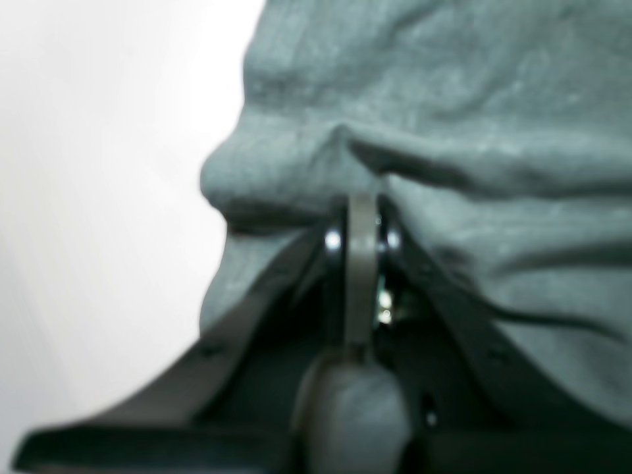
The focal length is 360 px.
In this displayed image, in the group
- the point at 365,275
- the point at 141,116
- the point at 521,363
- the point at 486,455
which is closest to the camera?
the point at 486,455

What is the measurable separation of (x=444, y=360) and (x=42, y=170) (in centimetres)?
17.6

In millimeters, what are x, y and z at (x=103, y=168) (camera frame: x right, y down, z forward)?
(-81, -27, 147)

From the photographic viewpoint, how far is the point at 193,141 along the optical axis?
13.8 cm

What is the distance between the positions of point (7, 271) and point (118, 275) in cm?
6.8

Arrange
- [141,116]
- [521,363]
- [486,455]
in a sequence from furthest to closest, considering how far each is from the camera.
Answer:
[141,116] → [521,363] → [486,455]

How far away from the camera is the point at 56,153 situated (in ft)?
0.518

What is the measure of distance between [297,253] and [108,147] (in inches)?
3.88

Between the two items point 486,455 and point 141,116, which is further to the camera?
point 141,116

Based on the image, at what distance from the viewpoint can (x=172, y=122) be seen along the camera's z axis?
0.457 ft

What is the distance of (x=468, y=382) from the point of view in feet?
0.192

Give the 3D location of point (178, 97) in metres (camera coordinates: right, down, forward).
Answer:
(-0.050, -0.051, 0.139)

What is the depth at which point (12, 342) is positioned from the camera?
0.176 m

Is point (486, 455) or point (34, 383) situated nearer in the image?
point (486, 455)

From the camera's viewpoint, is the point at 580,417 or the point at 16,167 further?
the point at 16,167

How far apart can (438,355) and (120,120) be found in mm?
141

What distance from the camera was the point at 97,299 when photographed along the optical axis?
153mm

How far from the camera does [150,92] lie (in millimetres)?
141

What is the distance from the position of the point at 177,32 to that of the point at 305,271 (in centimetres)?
10.8

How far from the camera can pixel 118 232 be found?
146mm

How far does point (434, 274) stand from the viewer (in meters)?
0.084

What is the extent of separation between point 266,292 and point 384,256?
0.112ft

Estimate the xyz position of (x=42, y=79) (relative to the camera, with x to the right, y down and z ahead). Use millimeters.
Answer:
(-113, -66, 161)
